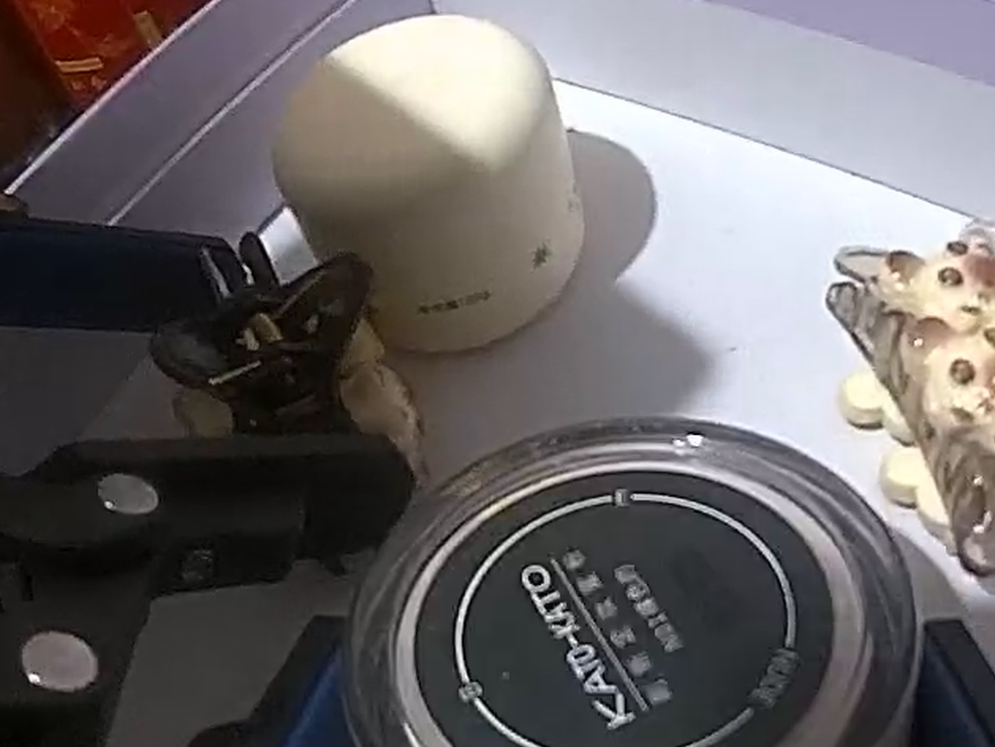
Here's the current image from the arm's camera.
**A scanner reads this picture one horizontal line at a time, beginning with the top line. Which of the cream cylinder @ (418, 154) or the round black-lidded powder jar does it reach first?**
the cream cylinder

**Which of the round black-lidded powder jar or the cream cylinder @ (418, 154) could the wrist camera touch with a shorter straight move?**
the round black-lidded powder jar

**If x increases rightward in the image, is the image x of the round black-lidded powder jar minus the image x of the cream cylinder @ (418, 154) negative or positive?**
positive

**Once the picture is rotated 180 degrees, which would have the smaller top-origin y pixel value, the round black-lidded powder jar or the cream cylinder @ (418, 154)?**
the round black-lidded powder jar

**Is the round black-lidded powder jar's center x pixel coordinate greater than the cream cylinder @ (418, 154)'s?**
yes

